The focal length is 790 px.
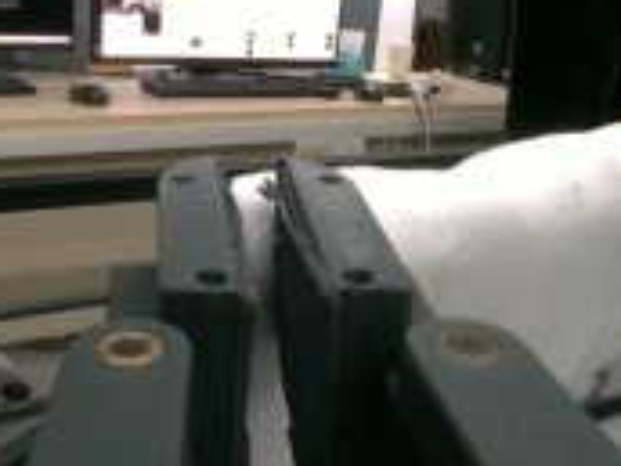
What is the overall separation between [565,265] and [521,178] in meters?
0.018

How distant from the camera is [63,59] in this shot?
1.687 metres

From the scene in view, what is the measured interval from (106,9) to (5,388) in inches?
35.08

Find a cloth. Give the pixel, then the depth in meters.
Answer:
(561, 240), 0.160 meters

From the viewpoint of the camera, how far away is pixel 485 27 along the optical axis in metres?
2.407

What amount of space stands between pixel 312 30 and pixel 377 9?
3.787m

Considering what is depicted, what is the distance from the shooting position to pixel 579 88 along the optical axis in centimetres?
153.2

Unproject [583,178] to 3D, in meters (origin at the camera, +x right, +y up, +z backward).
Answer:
(0.052, 0.011, -0.165)

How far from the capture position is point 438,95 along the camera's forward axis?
73.65 inches

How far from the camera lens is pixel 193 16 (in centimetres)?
173.0

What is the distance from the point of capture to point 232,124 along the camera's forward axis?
4.834ft

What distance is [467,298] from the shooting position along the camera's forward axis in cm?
14.3

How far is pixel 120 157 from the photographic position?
135.7 centimetres

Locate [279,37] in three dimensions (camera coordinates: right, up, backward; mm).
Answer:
(-77, 462, -1849)

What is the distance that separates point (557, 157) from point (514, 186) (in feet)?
0.049
